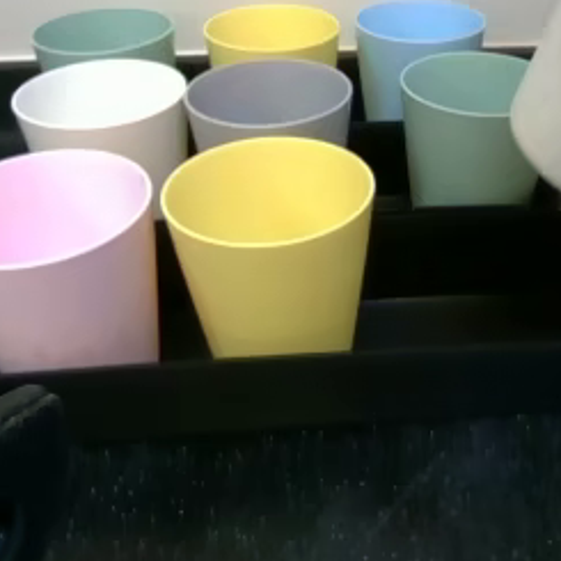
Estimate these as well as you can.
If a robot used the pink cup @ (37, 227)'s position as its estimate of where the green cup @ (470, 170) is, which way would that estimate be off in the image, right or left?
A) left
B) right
A) left
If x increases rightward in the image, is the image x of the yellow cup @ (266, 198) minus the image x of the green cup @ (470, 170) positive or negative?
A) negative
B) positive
A) negative
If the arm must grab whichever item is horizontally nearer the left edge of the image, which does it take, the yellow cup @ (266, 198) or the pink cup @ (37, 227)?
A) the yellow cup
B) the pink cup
B) the pink cup
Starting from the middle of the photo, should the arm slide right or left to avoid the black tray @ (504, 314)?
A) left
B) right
A) left
